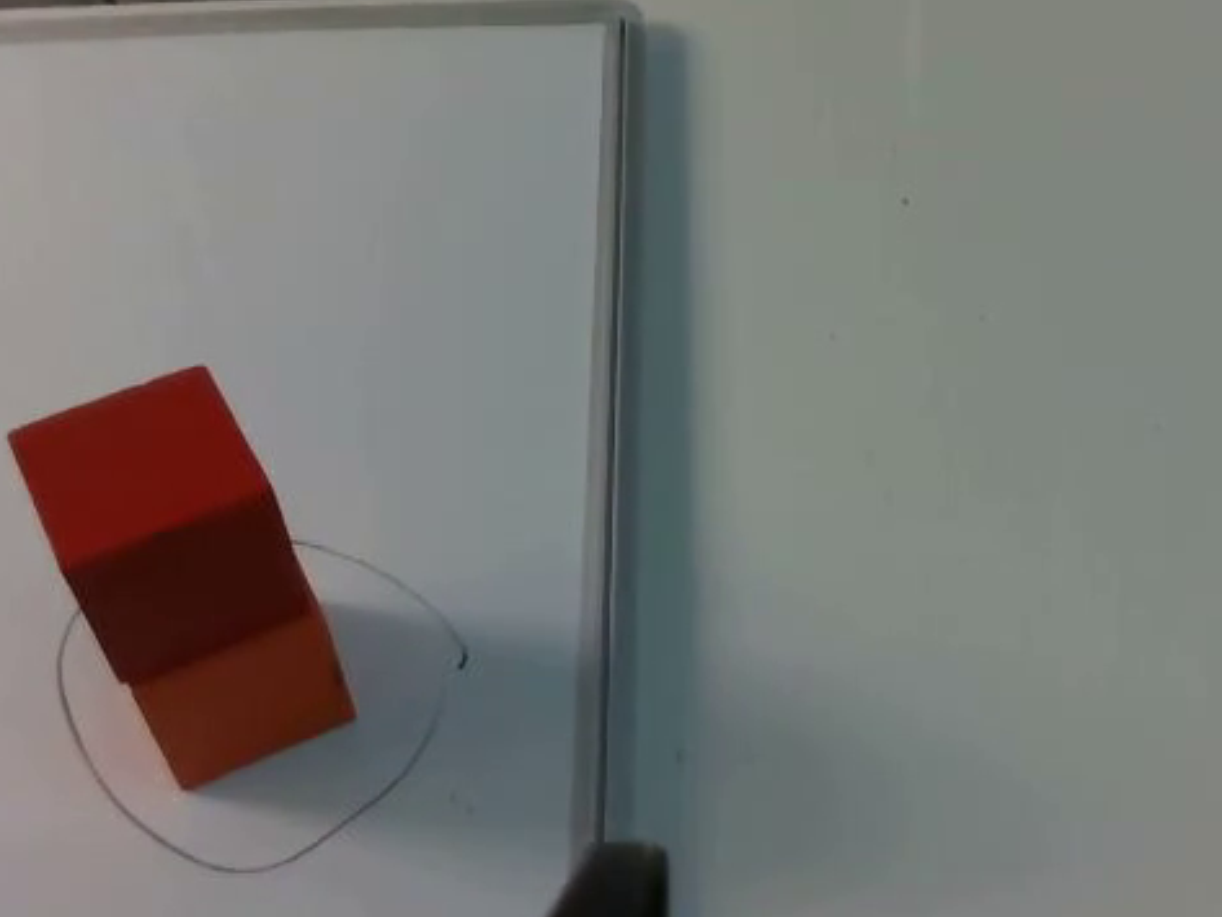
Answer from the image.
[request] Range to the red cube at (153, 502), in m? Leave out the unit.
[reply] 0.370
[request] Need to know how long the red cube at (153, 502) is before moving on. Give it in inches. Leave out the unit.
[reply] 2.7
